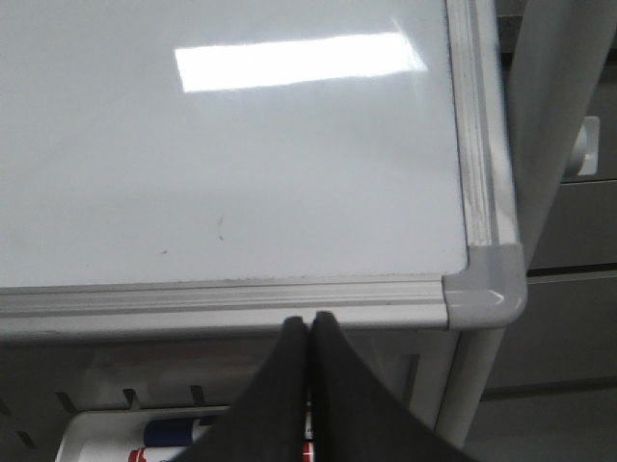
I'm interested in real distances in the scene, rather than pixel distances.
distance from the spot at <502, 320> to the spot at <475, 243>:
3.1 cm
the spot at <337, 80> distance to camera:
21.3 cm
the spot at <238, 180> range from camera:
20.6 cm
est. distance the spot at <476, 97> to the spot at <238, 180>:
10.7 cm
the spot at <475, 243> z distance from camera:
18.9 cm
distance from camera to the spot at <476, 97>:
20.0 cm
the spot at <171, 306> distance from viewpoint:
19.1 cm
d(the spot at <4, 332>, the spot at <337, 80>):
17.3 cm
